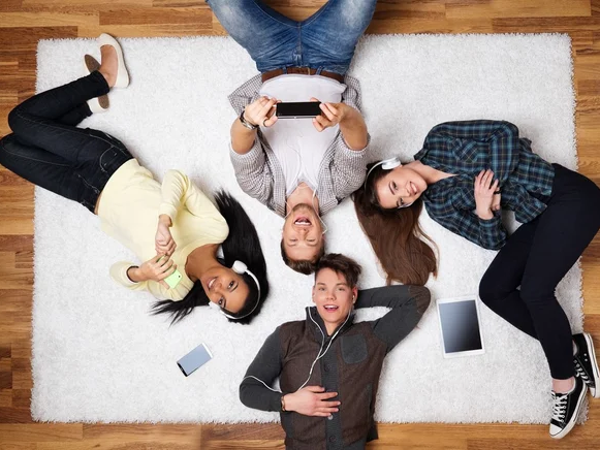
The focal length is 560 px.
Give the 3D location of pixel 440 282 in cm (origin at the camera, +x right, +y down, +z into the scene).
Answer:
(63, 26, 252)

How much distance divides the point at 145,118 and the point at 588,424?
241 cm

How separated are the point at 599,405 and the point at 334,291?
1.29m

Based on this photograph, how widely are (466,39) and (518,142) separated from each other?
2.11 ft

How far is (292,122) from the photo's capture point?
7.75ft

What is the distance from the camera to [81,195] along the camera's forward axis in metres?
2.44

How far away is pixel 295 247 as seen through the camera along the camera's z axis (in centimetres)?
223

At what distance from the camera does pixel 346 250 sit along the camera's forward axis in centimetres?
254

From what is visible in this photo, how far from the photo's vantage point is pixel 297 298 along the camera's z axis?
2.53 metres

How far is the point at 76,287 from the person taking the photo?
2.58 meters

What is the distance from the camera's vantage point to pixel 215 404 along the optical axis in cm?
251

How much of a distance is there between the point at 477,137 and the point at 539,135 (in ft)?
1.49

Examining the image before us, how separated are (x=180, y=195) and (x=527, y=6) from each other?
1804 millimetres

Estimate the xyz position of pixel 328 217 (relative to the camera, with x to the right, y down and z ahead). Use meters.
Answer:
(0.13, -0.03, 2.55)

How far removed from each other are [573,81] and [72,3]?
2.36 metres

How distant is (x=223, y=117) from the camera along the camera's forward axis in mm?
2605

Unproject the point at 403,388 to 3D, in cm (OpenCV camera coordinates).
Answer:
(46, 72, 249)

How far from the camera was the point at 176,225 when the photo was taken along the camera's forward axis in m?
2.38
